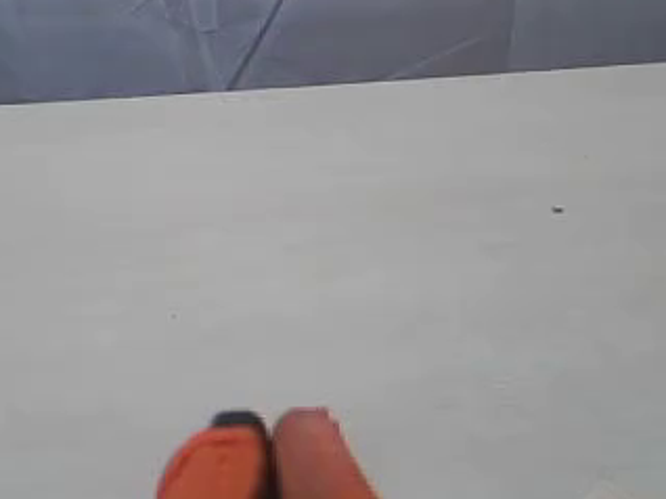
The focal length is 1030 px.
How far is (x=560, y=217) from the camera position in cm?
55.8

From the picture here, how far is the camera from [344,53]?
83.2 centimetres

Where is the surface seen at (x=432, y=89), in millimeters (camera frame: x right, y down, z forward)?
(67, -109, 702)

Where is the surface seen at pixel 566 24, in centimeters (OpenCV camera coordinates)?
(19.0, -18.4, 85.3)

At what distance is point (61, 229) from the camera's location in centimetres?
52.7

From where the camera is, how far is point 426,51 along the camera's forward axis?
0.844 meters

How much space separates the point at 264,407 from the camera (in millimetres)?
416

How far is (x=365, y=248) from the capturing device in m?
0.523

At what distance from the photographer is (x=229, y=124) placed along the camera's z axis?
64.3 cm

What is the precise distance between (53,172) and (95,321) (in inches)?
5.99

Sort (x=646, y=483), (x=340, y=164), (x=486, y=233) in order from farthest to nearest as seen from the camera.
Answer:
(x=340, y=164)
(x=486, y=233)
(x=646, y=483)

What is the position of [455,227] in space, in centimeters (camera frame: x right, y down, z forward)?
(6.4, -1.2, 54.5)

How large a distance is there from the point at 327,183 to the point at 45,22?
1.073 feet

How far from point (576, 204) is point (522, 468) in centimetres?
21.6

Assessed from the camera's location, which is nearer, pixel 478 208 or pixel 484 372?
pixel 484 372

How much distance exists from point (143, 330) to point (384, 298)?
0.113 metres

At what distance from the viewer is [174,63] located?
2.665ft

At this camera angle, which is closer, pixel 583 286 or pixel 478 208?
pixel 583 286

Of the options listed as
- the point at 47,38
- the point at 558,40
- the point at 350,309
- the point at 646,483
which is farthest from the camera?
the point at 558,40

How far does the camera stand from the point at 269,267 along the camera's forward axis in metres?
0.504

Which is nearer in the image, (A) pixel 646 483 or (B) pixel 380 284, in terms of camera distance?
(A) pixel 646 483

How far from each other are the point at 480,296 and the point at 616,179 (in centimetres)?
15.3

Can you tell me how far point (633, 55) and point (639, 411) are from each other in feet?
1.721
